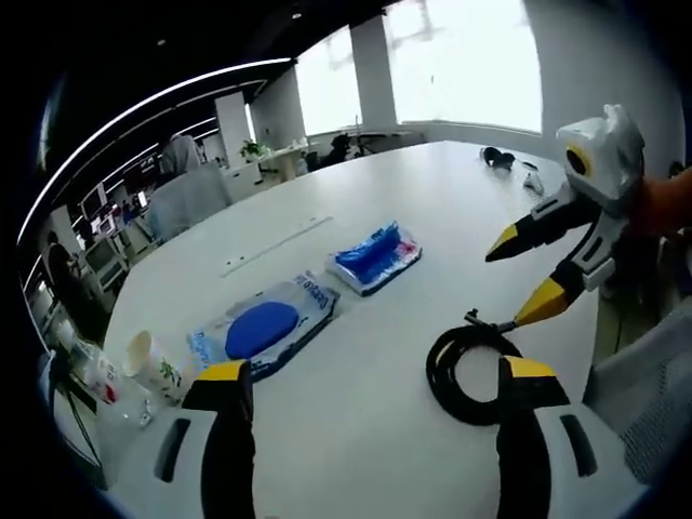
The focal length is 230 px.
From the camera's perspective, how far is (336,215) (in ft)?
1.785

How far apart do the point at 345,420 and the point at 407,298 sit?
169mm

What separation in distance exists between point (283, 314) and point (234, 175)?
3020 mm

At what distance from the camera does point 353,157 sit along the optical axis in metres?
2.706

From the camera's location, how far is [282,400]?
0.637 ft

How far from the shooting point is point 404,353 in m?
0.229

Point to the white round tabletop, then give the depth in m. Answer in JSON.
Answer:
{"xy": [433, 205], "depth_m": 0.524}

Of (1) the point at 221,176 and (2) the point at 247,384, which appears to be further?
(1) the point at 221,176

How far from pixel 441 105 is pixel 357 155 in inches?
50.13

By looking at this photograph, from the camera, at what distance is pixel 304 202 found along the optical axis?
67.0cm

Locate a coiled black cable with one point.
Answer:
(463, 370)

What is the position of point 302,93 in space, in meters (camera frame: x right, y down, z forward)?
(-1.287, -3.342, 3.375)

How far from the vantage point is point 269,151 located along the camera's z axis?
301.5 cm

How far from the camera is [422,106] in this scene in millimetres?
2128

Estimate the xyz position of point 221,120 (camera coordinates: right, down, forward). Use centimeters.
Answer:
(-352.4, -347.5, 378.8)

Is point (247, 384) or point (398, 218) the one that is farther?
point (398, 218)

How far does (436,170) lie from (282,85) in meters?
4.964

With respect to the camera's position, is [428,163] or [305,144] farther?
[305,144]

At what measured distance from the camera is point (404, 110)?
2.309 m
